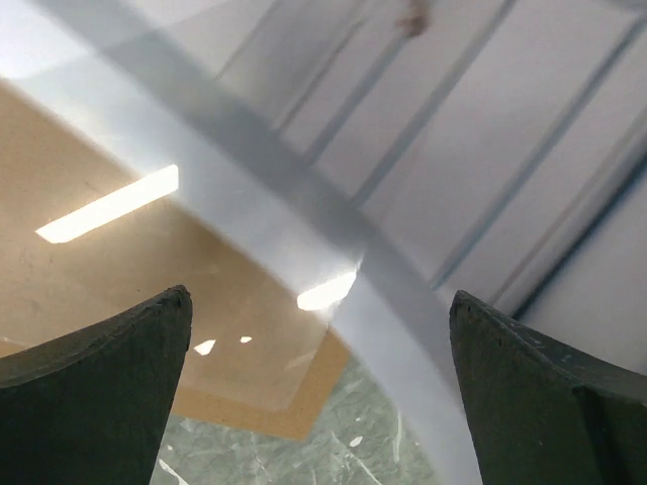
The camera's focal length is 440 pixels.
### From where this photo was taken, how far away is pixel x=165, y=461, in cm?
21.7 cm, roughly.

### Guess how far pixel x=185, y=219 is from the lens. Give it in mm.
Close to 173 mm.

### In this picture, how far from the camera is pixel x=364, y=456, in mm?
It's 243 mm away.

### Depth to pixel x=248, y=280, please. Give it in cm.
It's about 18.8 cm away.

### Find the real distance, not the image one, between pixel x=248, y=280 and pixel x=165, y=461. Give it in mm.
The distance is about 107 mm.

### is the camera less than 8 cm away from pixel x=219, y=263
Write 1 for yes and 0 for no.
0

